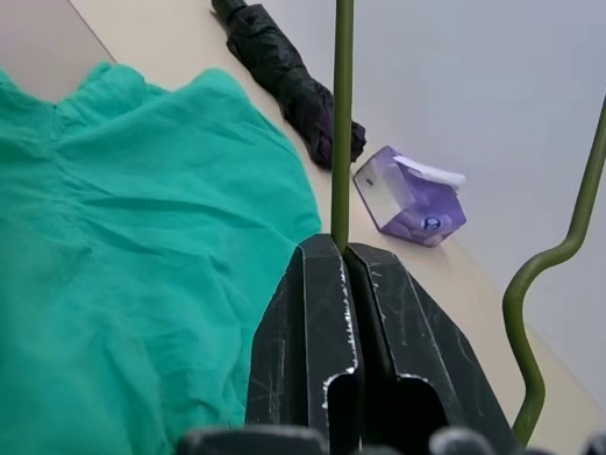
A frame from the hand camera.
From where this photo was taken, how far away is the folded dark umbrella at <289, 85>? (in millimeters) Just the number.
546

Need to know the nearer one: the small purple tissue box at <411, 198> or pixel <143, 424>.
pixel <143, 424>

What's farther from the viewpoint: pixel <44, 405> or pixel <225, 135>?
pixel <225, 135>

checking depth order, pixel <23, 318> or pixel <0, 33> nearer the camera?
pixel <23, 318>

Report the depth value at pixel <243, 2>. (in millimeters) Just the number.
600

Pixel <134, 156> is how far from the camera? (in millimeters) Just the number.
312

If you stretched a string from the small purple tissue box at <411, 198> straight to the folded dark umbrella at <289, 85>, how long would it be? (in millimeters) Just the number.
196

